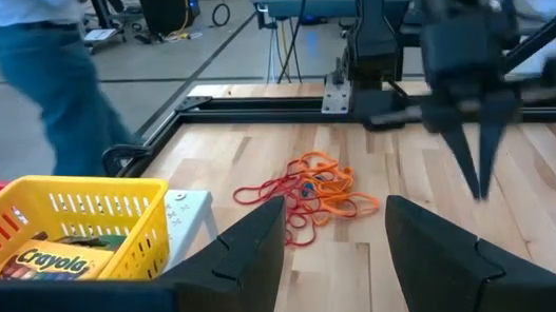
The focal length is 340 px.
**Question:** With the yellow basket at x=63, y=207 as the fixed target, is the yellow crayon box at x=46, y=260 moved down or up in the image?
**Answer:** up

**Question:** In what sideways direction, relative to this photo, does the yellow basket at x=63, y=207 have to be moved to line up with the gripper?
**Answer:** right

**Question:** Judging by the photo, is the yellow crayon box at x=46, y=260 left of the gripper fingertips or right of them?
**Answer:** left

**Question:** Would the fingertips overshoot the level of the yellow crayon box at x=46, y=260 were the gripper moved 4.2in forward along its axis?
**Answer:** yes

